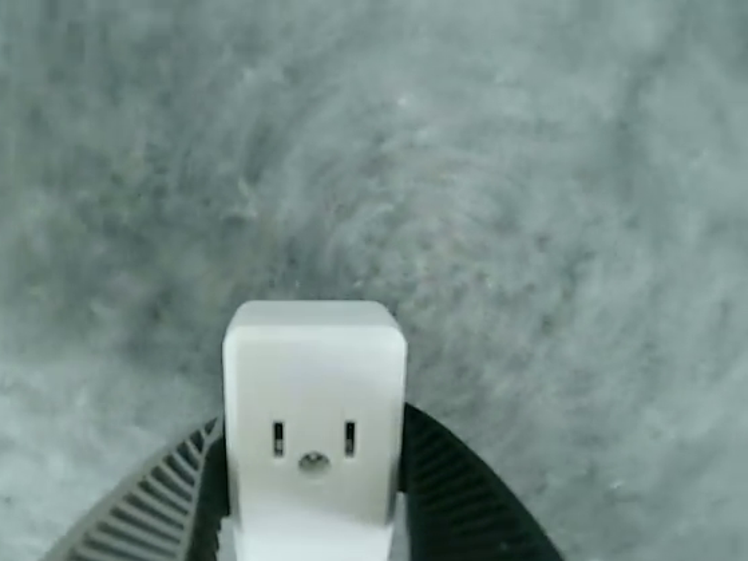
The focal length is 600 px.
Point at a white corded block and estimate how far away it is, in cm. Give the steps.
Location: (315, 368)
Edges: (228, 454), (399, 454)
Size in pixels = 399 - 228 = 171 px
Physical size: about 2.9 cm
Distance from the camera = focal length * physical size / size in pixels = 600 * 2.9 / 171 = 10.2 cm
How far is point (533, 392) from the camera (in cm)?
12.8
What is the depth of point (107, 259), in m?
0.108
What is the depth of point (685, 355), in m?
0.125
